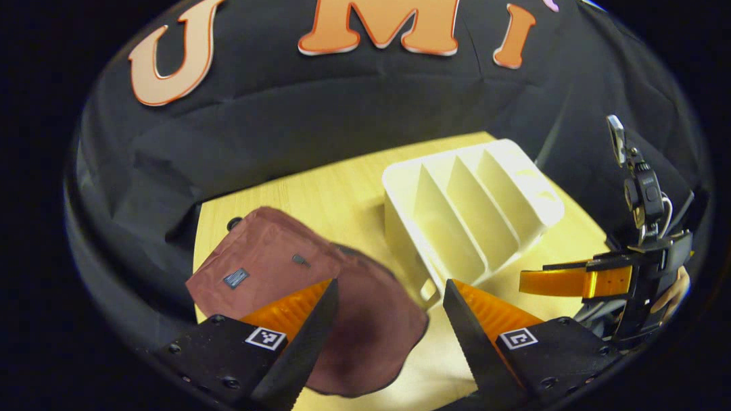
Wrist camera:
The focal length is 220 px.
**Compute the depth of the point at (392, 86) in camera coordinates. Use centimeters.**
46.8 centimeters

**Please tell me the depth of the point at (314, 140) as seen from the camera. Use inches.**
21.9 inches

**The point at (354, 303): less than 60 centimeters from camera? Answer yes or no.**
Yes

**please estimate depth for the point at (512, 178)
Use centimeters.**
38.6 centimeters

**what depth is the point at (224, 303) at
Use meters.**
0.305 meters

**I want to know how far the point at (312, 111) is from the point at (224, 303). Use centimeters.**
51.1 centimeters

